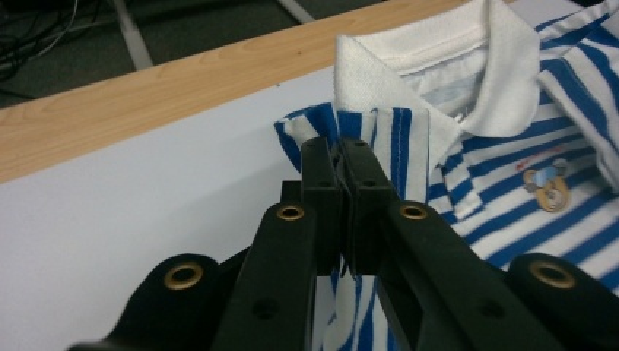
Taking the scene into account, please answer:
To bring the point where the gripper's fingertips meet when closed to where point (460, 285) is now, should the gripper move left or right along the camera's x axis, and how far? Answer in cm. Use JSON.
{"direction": "right", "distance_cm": 2.2}

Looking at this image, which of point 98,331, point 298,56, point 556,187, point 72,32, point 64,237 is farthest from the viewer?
point 72,32

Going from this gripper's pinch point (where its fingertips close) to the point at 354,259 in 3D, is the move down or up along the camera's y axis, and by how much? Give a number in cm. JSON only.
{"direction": "down", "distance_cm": 2.8}

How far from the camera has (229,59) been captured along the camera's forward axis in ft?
1.03

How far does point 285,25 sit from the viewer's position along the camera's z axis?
1.55 m

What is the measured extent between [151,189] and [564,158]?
0.28 m

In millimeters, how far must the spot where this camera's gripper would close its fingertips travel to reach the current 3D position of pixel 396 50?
94

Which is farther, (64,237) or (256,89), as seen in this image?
(256,89)

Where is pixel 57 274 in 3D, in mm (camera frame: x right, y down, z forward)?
(-134, 52, 167)

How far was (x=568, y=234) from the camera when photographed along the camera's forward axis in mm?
199

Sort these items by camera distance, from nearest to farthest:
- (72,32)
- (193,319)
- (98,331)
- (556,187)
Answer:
(193,319), (98,331), (556,187), (72,32)

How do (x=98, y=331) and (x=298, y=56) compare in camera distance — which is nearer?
(x=98, y=331)

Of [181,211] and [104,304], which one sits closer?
[104,304]

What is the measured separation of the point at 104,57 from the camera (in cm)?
131.4

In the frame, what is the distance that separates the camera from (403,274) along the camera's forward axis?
0.07 meters

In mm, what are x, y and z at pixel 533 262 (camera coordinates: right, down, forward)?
(44, 17, 62)

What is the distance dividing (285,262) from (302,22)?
5.445 ft

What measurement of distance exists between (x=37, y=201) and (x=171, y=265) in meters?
0.19

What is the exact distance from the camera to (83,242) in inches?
7.01

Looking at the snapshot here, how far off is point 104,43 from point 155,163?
1518mm

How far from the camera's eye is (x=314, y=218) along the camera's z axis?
0.07 meters

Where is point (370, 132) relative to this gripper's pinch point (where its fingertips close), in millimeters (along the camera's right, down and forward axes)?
(20, -13, 25)

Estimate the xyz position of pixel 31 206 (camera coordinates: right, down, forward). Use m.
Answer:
(-0.166, 0.019, 0.188)

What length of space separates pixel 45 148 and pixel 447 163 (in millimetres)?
288

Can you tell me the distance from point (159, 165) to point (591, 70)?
0.27m

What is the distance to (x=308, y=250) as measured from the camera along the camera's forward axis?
0.211 feet

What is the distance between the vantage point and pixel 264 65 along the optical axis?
1.027 ft
